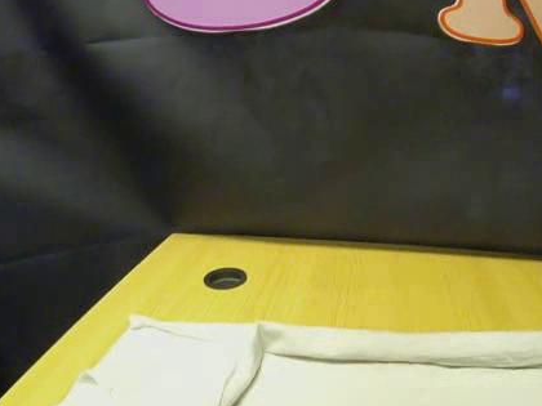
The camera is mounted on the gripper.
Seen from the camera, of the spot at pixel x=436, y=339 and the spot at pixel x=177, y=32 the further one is the spot at pixel x=177, y=32.
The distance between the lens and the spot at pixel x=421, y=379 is 11.9 inches.
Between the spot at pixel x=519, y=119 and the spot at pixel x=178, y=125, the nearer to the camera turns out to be the spot at pixel x=519, y=119.
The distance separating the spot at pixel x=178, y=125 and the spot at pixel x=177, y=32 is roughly 5.9 inches.
